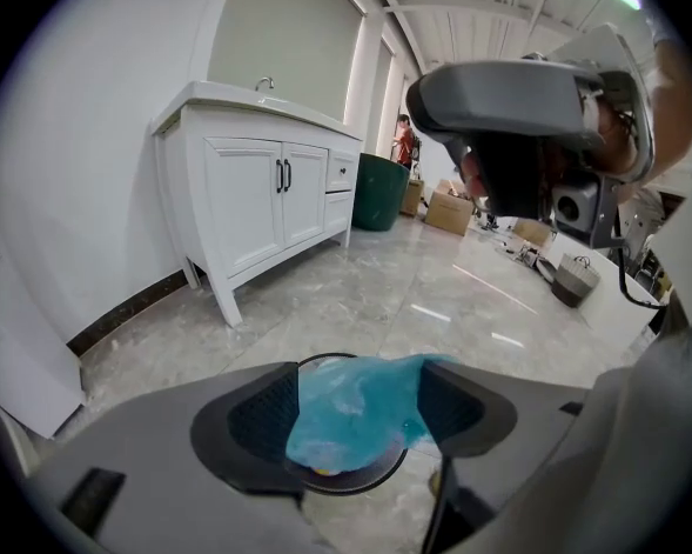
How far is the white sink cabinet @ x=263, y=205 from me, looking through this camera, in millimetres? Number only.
612
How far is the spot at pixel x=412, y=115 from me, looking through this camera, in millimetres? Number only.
61
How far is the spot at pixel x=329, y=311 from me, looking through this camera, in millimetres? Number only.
803
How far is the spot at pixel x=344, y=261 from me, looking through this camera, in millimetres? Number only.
1186
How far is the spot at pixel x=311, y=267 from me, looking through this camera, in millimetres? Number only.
1089
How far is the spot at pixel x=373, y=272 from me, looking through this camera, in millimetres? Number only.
1110
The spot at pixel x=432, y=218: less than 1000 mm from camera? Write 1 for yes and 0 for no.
0
